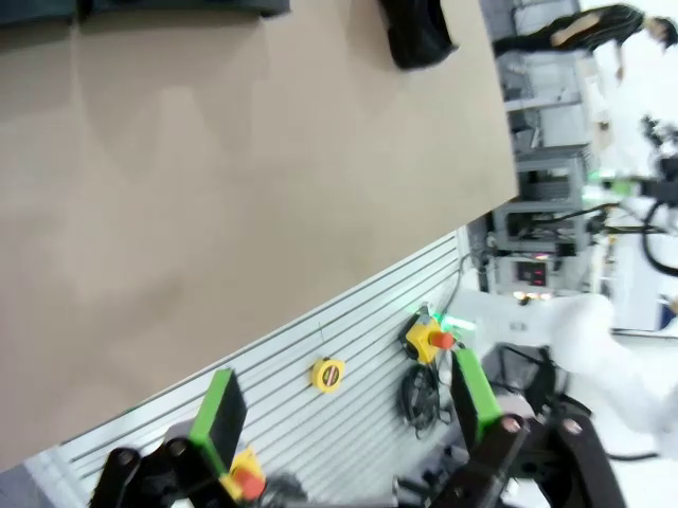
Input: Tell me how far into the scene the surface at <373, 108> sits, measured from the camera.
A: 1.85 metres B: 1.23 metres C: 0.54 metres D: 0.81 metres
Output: C: 0.54 metres
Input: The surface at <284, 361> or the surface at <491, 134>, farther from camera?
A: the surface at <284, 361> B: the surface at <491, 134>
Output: B: the surface at <491, 134>
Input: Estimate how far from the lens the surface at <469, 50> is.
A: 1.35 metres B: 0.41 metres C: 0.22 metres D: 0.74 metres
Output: D: 0.74 metres
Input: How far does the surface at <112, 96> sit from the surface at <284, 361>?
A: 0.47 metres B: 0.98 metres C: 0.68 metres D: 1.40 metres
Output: A: 0.47 metres
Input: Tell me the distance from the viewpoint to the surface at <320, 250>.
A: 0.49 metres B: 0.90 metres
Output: A: 0.49 metres
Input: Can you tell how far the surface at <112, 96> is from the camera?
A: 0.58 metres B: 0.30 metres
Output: B: 0.30 metres
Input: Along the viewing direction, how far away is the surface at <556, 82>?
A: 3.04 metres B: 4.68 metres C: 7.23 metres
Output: A: 3.04 metres
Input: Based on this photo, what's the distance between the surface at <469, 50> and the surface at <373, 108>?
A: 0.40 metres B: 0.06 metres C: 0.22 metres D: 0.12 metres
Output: A: 0.40 metres
